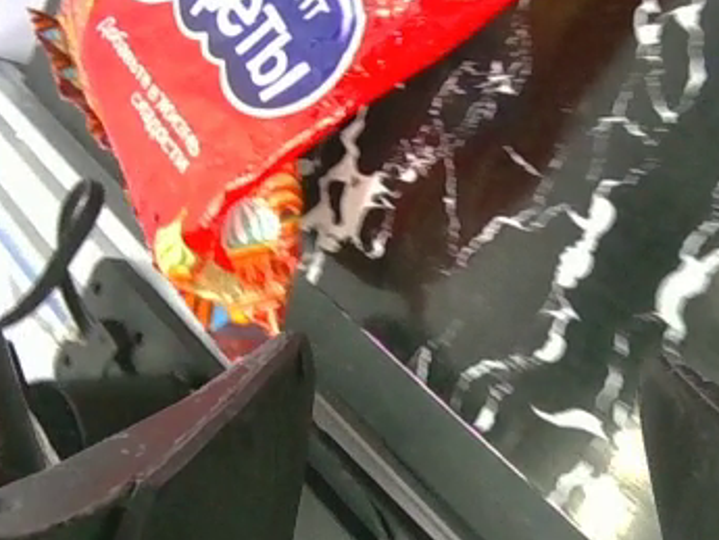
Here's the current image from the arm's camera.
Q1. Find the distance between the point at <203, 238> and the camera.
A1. I'd estimate 0.252 m.

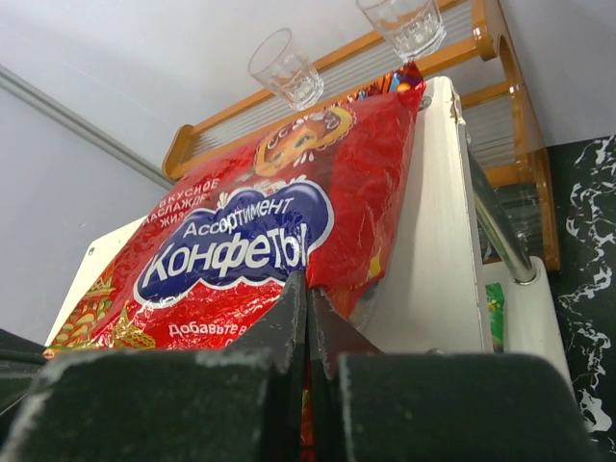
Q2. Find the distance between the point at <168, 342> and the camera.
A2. I'd estimate 0.171 m.

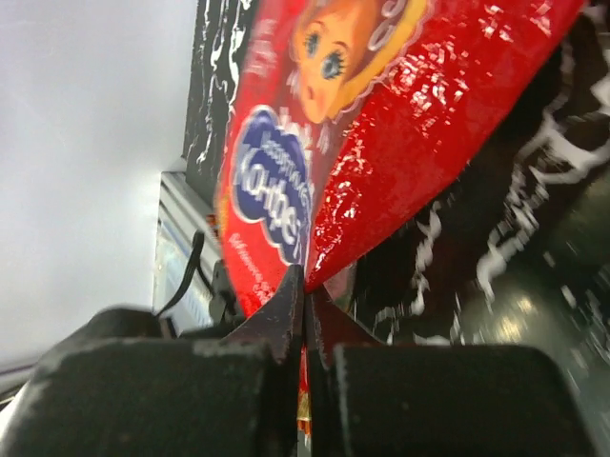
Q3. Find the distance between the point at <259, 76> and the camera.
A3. I'd estimate 0.180 m.

